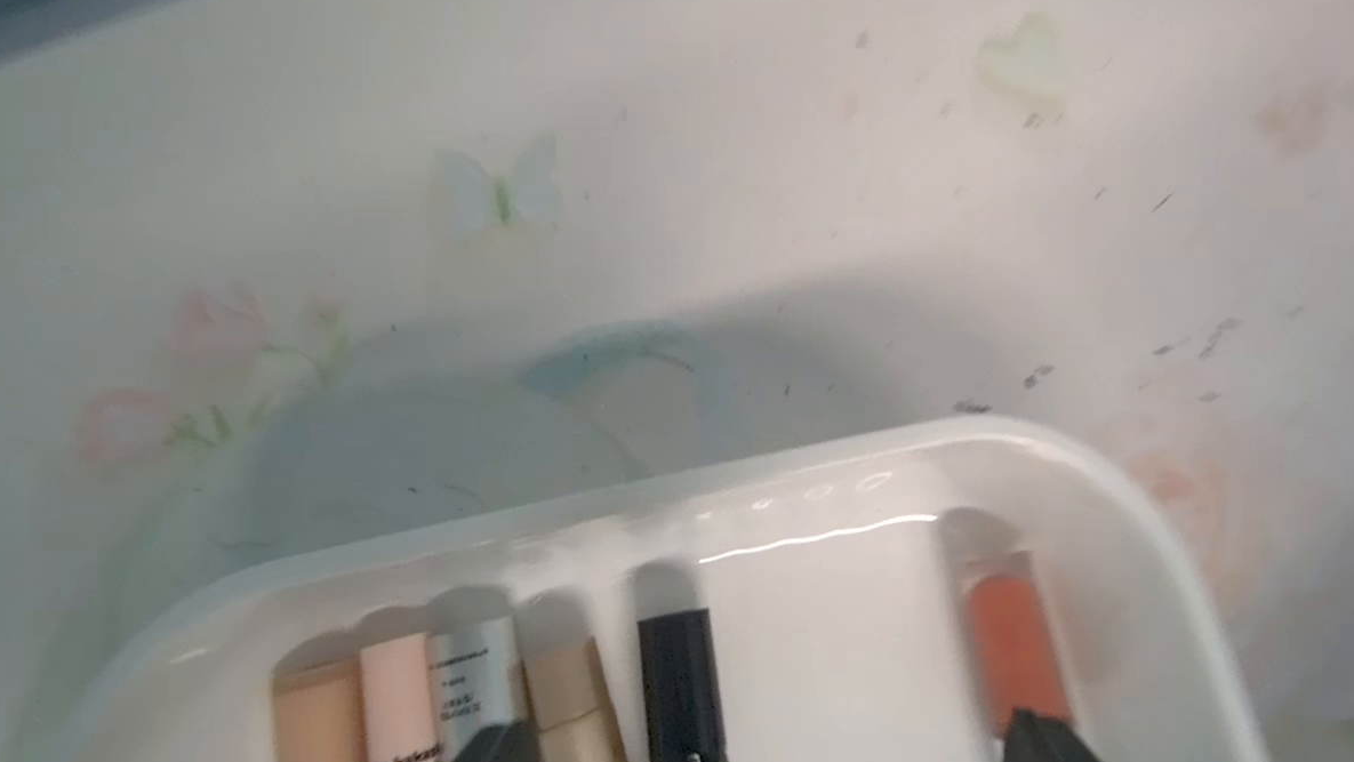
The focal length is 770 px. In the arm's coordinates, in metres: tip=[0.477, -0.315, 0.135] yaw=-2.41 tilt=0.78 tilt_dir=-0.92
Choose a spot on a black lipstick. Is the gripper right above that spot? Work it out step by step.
Black lipstick: pixel (687, 739)
Where the gripper would land: (732, 637)
Offset right in the image ≈ -0.012 m
Offset up in the image ≈ -0.020 m
Image right, in the arm's axes = (cos(yaw), sin(yaw)) = (cos(-2.41), sin(-2.41)) = (-0.744, -0.668)
Image up, in the arm's axes = (-sin(yaw), cos(yaw)) = (0.668, -0.744)
Move = offset right × image right + offset up × image up = -0.012 × (-0.744, -0.668) + (-0.020) × (0.668, -0.744) = (-0.004, 0.023) m
Goal = tip + move = (0.477, -0.315) + (-0.004, 0.023) = (0.473, -0.292) m
Length of the move = √((-0.004)² + 0.023²) = 0.023 m
Lined up (within 0.02 m)? 0.023 ≥ 0.02, so no
